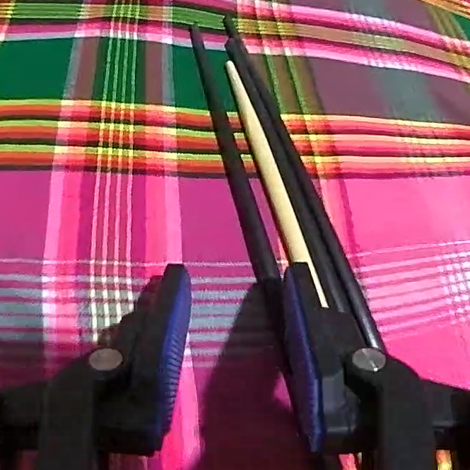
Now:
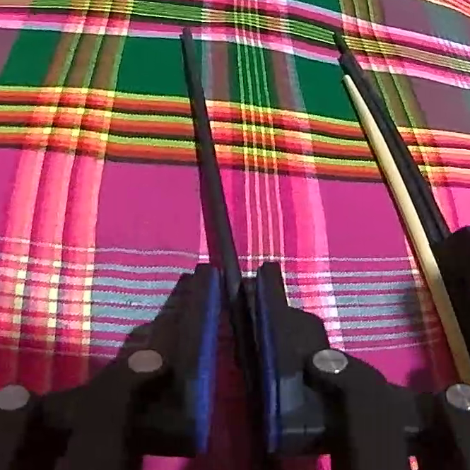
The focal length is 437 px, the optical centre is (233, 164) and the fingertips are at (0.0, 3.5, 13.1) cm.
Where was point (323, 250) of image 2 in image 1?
[175, 254]
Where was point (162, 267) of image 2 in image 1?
[7, 274]
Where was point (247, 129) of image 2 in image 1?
[105, 128]
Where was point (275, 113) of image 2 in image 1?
[139, 108]
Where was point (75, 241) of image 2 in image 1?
out of view
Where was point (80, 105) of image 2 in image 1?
out of view
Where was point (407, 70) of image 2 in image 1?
[307, 51]
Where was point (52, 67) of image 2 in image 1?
out of view
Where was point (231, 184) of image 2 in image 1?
[81, 186]
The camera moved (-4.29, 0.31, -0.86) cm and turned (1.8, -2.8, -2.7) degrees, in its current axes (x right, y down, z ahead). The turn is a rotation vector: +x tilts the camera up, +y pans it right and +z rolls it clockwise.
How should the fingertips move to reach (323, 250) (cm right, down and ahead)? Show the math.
In image 1: (175, 254)
Lens distortion: small
Corrected for the turn = (175, 254) rotated by (-1.8, 2.8, 2.7) degrees = (192, 266)
Disparity in x = 192 − 323 = -131 px
Pixels from centre = 192 − 233 = -41 px
Depth = (focal length × move right − pixels from centre × move ahead) / disparity = (437 × (-4.29) − (-41) × (-0.86)) / (-131) = (-1874.73 − 35.26) / (-131) = -1909.99 / (-131) = 14.6 cm
Right of the camera ≈ 3.1 cm
Down from the camera ≈ 3.0 cm
Offset = (right, down, depth) − fingertips = (3.1, 3.0, 14.6) − (0.0, 3.5, 13.1) = (3.1, -0.5, 1.5) cm
Between the fingers? no
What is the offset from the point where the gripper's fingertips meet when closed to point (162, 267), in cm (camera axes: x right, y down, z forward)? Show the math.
In image 1: (7, 274)
Lens distortion: too large to triangulate
Depth ≈ 12.5 cm
Right of the camera = (x − centre x) × depth / focal length = (162 − 233) × 12.5 / 437 = -2.0 cm
Down from the camera = (y − centre y) × depth / focal length = (267 − 164) × 12.5 / 437 = 2.9 cm
Offset = (right, down, depth) − fingertips = (-2.0, 2.9, 12.5) − (0.0, 3.5, 13.1) = (-2.0, -0.6, -0.6) cm
Between the fingers? maybe
